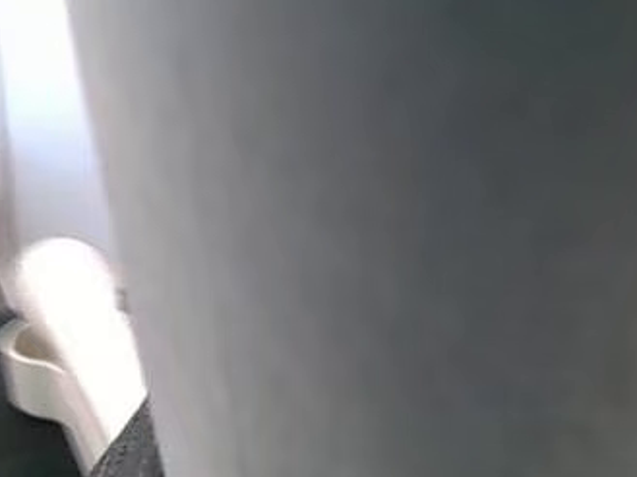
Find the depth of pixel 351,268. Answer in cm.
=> 4.7 cm
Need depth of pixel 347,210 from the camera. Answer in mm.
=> 45 mm
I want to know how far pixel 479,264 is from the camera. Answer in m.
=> 0.044 m
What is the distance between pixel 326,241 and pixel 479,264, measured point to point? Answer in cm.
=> 0.9 cm
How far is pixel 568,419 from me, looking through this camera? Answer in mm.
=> 48 mm
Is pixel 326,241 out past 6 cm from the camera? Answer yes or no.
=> no
